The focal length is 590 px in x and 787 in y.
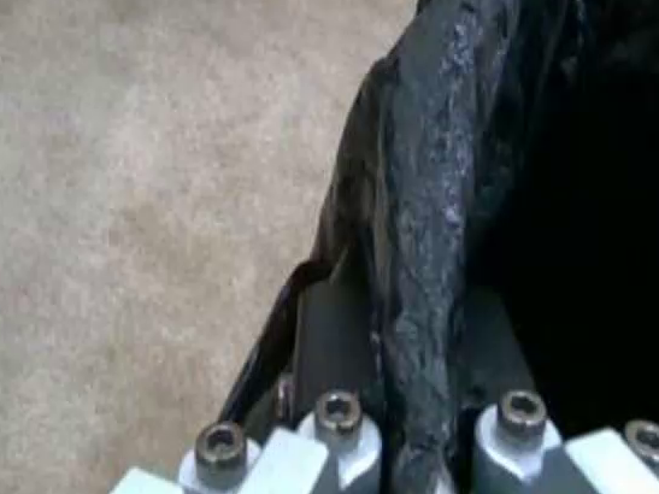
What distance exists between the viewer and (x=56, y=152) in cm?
57.8

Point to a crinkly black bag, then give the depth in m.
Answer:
(605, 142), 0.191 m

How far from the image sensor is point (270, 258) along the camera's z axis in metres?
0.59

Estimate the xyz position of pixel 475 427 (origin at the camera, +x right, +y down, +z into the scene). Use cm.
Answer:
(2.3, 2.1, 9.1)

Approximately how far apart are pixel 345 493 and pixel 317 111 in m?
0.71

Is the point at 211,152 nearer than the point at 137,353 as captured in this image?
No

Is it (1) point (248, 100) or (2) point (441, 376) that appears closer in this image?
(2) point (441, 376)

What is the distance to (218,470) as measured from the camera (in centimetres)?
8.4

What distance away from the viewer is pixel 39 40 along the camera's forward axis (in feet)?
2.19

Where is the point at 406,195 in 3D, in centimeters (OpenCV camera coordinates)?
(1.3, -0.6, 10.1)

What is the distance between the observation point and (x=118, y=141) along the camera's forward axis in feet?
2.03

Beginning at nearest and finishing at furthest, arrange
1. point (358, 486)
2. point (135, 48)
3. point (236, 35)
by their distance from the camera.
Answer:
point (358, 486), point (135, 48), point (236, 35)

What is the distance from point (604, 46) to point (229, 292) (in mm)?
423

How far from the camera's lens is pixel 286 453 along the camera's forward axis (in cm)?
8.1

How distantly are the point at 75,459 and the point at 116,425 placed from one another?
34mm

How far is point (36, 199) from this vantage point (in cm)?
53.7

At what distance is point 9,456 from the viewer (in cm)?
40.1
